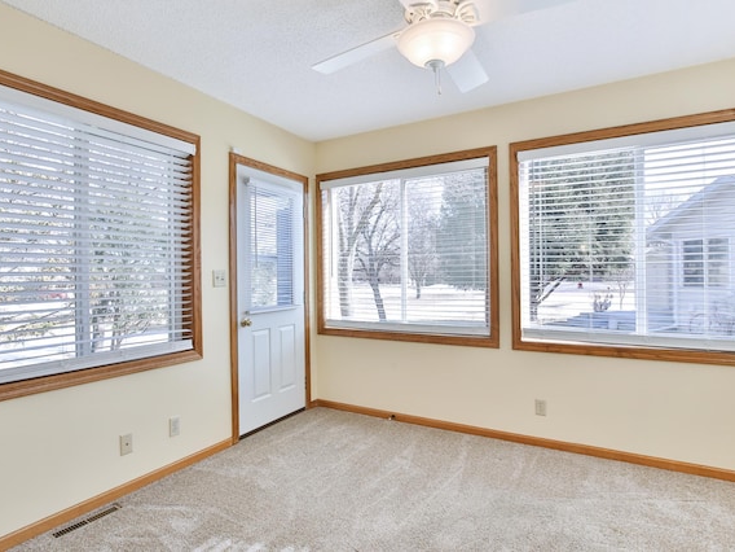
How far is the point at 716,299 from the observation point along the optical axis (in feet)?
8.64

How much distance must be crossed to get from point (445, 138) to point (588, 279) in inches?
60.4

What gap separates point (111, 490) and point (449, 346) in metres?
2.45

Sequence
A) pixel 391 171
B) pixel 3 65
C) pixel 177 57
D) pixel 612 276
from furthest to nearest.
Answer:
pixel 391 171 → pixel 612 276 → pixel 177 57 → pixel 3 65

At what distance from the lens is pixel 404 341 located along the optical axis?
11.8ft

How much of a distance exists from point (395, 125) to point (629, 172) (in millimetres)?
1810

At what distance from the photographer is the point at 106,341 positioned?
237 cm

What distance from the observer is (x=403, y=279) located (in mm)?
3674

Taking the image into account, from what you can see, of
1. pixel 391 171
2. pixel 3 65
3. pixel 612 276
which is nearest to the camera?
pixel 3 65

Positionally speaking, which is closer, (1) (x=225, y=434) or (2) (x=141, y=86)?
(2) (x=141, y=86)

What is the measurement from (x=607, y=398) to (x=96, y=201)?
3426 millimetres

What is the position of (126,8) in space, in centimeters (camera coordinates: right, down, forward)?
(-115, -127, 197)

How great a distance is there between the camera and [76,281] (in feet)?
7.24

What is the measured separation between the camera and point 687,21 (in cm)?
216

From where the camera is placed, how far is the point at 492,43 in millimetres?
2317

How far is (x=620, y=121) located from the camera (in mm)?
2844

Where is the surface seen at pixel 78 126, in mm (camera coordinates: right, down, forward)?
(-1555, -802, 2216)

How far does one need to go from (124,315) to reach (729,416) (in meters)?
3.69

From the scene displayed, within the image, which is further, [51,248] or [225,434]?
[225,434]

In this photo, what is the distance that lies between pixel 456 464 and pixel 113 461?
210 cm

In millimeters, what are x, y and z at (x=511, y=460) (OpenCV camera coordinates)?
(970, 1244, 2849)

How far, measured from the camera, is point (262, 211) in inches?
136

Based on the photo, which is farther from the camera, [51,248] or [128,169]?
[128,169]
